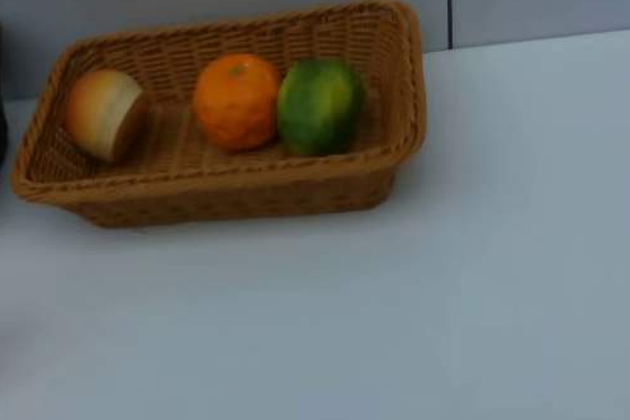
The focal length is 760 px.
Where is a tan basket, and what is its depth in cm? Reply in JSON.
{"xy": [223, 194], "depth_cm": 54.7}
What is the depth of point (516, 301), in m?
0.496
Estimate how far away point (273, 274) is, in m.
0.545
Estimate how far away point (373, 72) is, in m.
0.645
